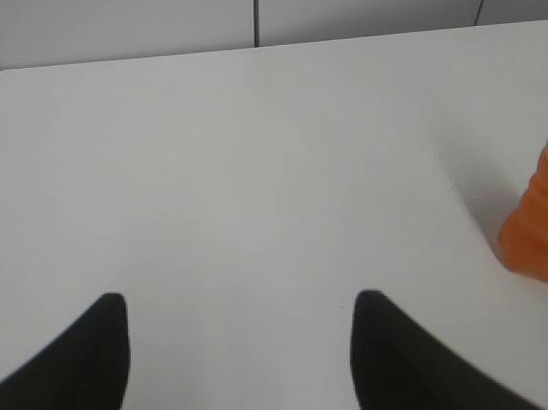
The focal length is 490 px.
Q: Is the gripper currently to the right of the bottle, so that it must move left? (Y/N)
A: N
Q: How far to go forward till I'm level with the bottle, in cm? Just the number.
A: 26.2
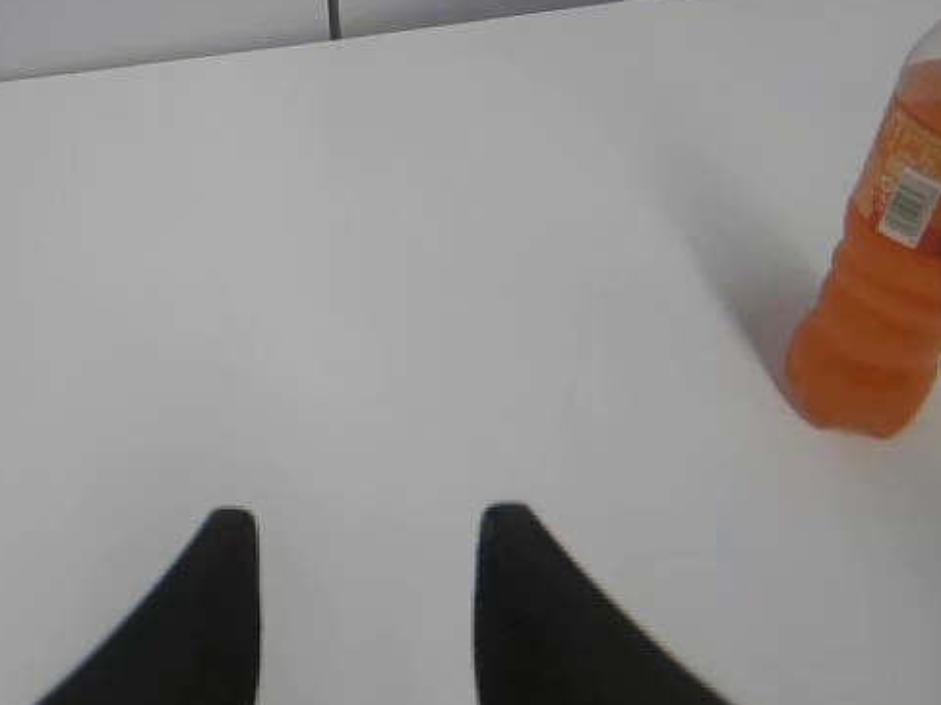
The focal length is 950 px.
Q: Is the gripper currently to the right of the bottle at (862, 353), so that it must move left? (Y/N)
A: N
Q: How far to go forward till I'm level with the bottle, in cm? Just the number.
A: 27.1
